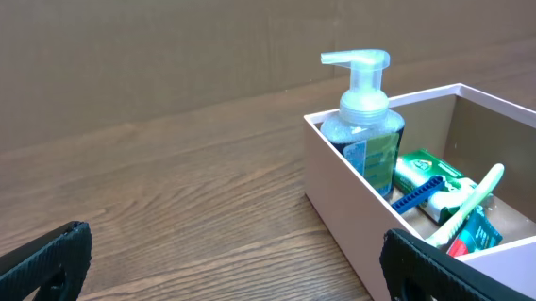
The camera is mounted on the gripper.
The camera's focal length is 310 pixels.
The gap from the gripper tips to the soap pump bottle at 362,130 is around 220 millimetres.
The camera sees the box at 474,129 at a depth of 330 millimetres.
Lining my fingers up with the box at 474,129 takes a sideways move of 260 millimetres right.
